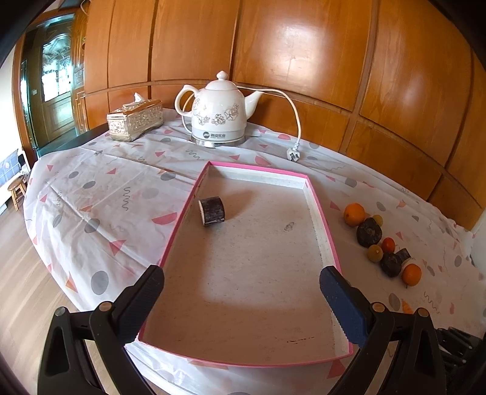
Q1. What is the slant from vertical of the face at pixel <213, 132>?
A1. Approximately 4 degrees.

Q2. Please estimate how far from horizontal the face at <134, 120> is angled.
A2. Approximately 89 degrees.

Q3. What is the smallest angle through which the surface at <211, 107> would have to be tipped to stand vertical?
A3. Approximately 20 degrees.

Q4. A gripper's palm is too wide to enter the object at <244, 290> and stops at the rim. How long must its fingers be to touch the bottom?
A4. Approximately 2.2 cm.

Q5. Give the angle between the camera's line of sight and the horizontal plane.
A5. Approximately 38 degrees.

